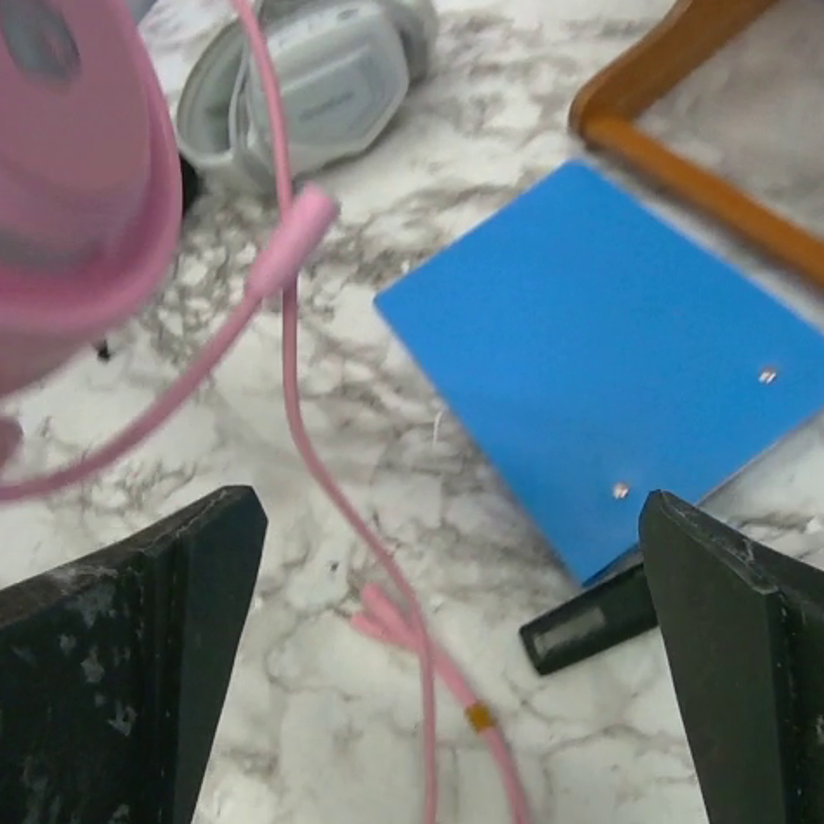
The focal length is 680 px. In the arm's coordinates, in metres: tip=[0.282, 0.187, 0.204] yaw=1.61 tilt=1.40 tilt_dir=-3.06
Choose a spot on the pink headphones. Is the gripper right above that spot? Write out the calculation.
Pink headphones: at (44, 186)
Going straight down, the gripper lands at: (574, 661)
Error right in the picture ≈ -0.035 m
Error up in the picture ≈ 0.024 m
Picture right, in the arm's axes = (cos(yaw), sin(yaw)) = (cos(1.61), sin(1.61)) = (-0.039, 0.999)
Picture up, in the arm's axes = (-sin(yaw), cos(yaw)) = (-0.999, -0.039)
Move = error right × picture right + error up × picture up = -0.035 × (-0.039, 0.999) + 0.024 × (-0.999, -0.039) = (-0.023, -0.036) m
New position = tip + move = (0.282, 0.187) + (-0.023, -0.036) = (0.259, 0.151) m
Distance to move = √((-0.023)² + (-0.036)²) = 0.043 m
Lined up (within 0.02 m)? 0.043 ≥ 0.02, so no
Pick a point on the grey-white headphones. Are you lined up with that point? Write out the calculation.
Grey-white headphones: at (349, 56)
Going straight down, the gripper lands at: (574, 661)
Error right in the picture ≈ -0.095 m
Error up in the picture ≈ 0.358 m
Picture right, in the arm's axes = (cos(yaw), sin(yaw)) = (cos(1.61), sin(1.61)) = (-0.039, 0.999)
Picture up, in the arm's axes = (-sin(yaw), cos(yaw)) = (-0.999, -0.039)
Move = error right × picture right + error up × picture up = -0.095 × (-0.039, 0.999) + 0.358 × (-0.999, -0.039) = (-0.354, -0.109) m
New position = tip + move = (0.282, 0.187) + (-0.354, -0.109) = (-0.072, 0.078) m
Distance to move = √((-0.354)² + (-0.109)²) = 0.370 m
Lined up (within 0.02 m)? 0.370 ≥ 0.02, so no
